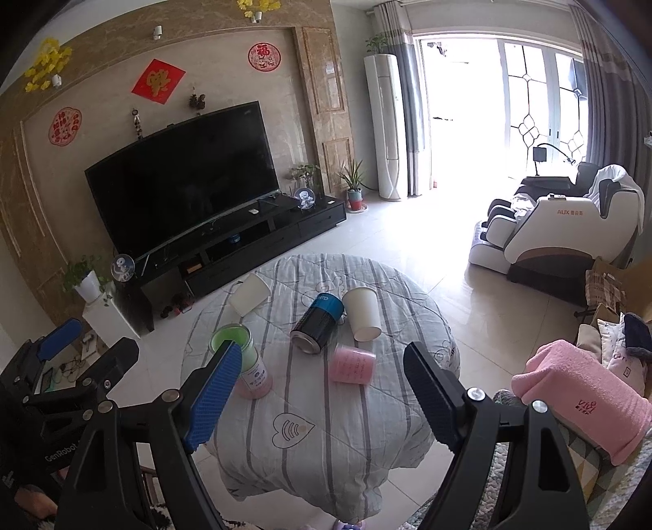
- Could you tell me how far apart the point at x=452, y=442 and the point at x=190, y=424 really are in centimetres?
- 9 centimetres
- 100 centimetres — is the point at x=361, y=115 closer than that to the camera? (Y/N)
- N
- How far does the point at x=233, y=147 lie from the point of view of this shot in centimetres?
- 169 centimetres
- camera to the point at x=452, y=442 distance pls
Use centimetres.
- 6 centimetres
- Please report the distance between the lens and the point at x=380, y=429. Use centimetres.
- 33 centimetres
- Between the point at x=464, y=155 and the point at x=399, y=315, which is further from where the shot was taken?
- the point at x=464, y=155
- How much distance separates the camera from the point at x=190, y=424 in centimetres?
- 6 centimetres
